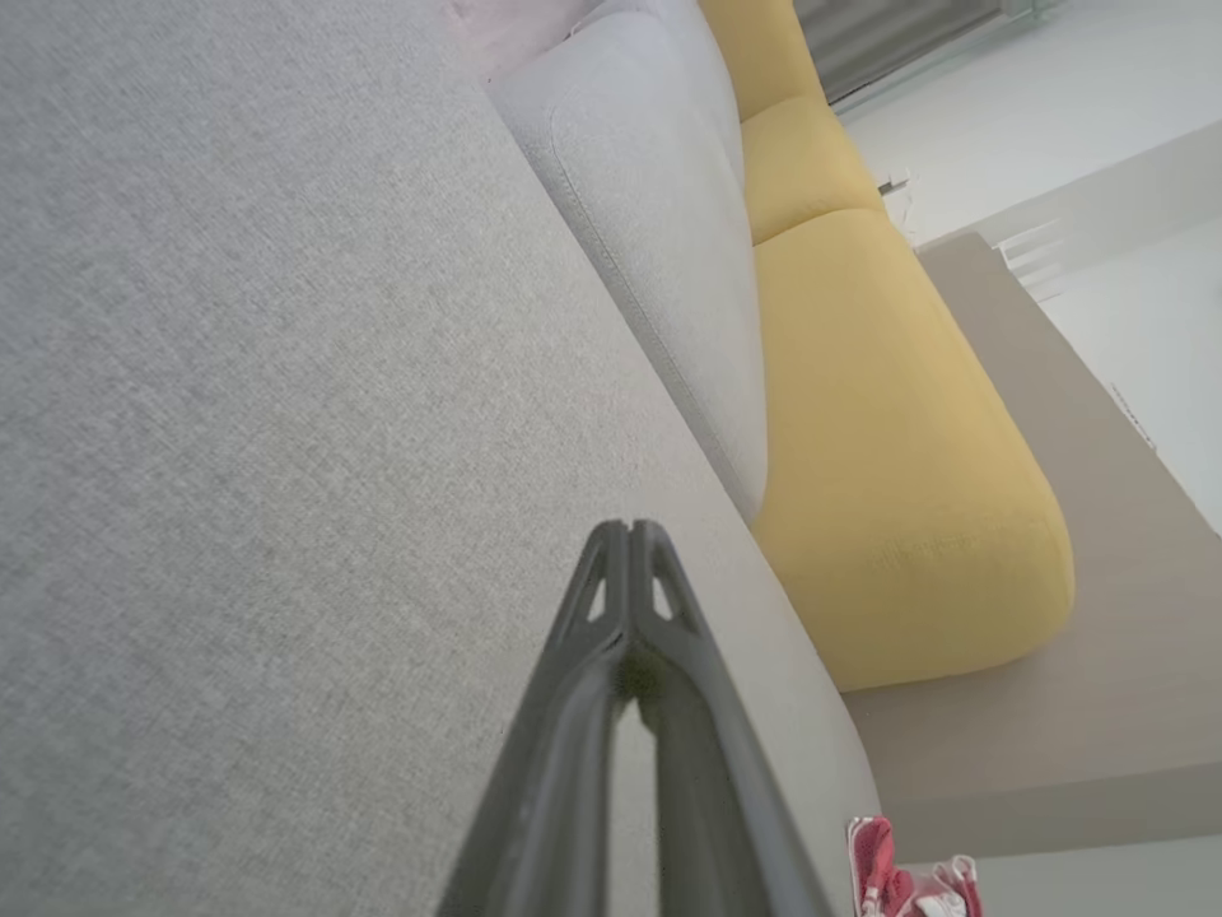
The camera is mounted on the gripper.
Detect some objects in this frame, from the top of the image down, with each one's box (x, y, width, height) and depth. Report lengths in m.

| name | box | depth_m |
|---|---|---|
| yellow cushion | [700, 0, 125, 120] | 2.404 |
| grey cushion | [491, 11, 275, 507] | 0.658 |
| yellow cushion | [742, 97, 143, 148] | 1.837 |
| yellow cushion | [752, 210, 321, 482] | 0.778 |

